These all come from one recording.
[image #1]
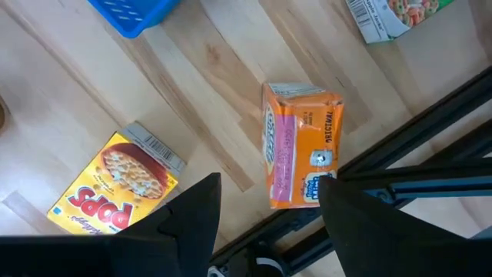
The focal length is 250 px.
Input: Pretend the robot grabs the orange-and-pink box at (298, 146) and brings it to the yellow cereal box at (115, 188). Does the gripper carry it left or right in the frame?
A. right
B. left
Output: B
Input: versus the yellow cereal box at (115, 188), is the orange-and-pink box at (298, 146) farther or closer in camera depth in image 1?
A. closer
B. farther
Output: A
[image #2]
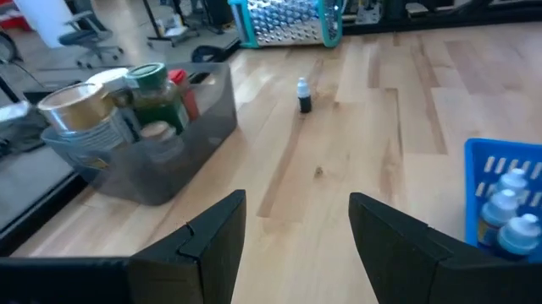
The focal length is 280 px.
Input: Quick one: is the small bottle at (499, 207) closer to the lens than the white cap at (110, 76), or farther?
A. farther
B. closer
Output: B
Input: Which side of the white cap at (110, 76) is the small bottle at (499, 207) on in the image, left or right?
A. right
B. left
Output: A
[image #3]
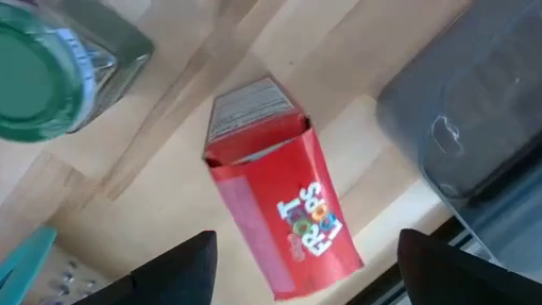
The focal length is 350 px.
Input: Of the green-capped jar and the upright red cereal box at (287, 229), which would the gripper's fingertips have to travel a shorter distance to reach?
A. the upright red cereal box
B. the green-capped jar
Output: A
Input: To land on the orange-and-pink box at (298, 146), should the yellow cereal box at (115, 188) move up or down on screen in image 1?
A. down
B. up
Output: B
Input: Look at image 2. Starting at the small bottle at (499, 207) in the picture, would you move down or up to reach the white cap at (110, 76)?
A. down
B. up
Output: B
